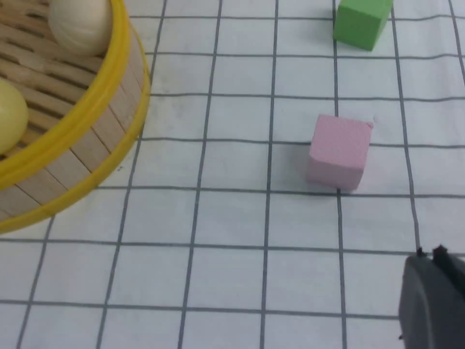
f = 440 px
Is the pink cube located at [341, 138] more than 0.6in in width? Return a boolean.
true
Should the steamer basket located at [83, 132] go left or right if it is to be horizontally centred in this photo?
right
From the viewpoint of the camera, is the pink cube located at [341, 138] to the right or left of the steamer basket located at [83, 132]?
right
